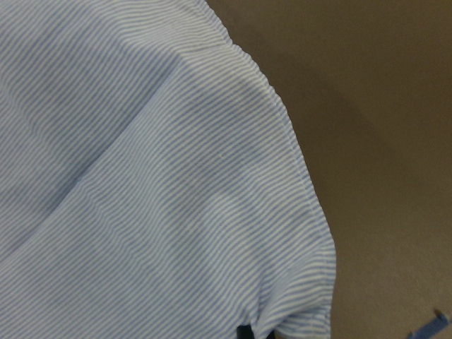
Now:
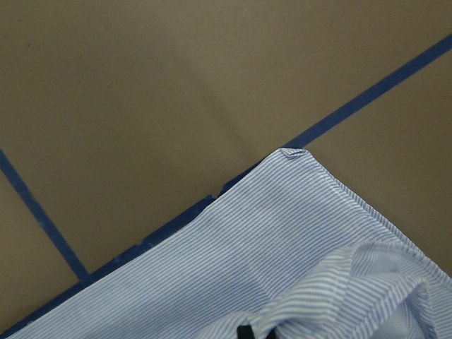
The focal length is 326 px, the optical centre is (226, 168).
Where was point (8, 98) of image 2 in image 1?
out of view
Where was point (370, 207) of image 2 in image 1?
out of view
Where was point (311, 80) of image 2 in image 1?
out of view
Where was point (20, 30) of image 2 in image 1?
out of view
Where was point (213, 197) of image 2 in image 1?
out of view
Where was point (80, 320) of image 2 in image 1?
out of view
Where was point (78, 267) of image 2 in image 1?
out of view
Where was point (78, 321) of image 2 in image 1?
out of view
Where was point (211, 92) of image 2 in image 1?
out of view
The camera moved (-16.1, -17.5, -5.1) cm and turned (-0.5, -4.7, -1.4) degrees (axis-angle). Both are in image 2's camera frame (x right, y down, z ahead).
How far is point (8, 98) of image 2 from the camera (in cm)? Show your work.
Match in image 1: out of view, so can't triangulate
Depth by eye ≈ 26.4 cm
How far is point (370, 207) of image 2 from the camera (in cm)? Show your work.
Match in image 1: out of view, so can't triangulate
Depth by eye ≈ 25.2 cm
